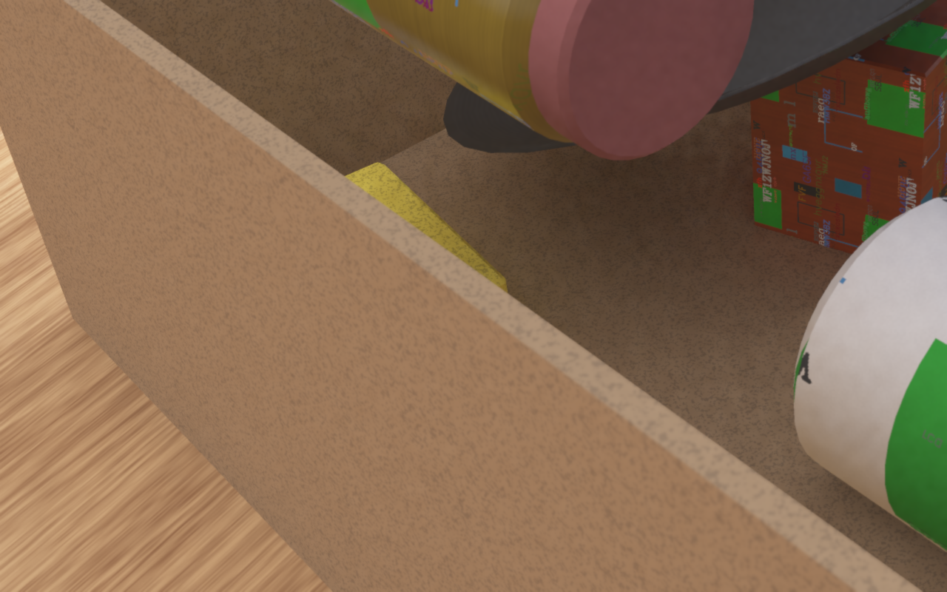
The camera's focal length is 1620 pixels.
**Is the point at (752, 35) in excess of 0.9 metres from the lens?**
no

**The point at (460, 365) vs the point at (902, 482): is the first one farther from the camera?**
no

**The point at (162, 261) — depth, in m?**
0.452

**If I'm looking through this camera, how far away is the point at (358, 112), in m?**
0.620

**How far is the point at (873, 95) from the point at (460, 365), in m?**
0.248

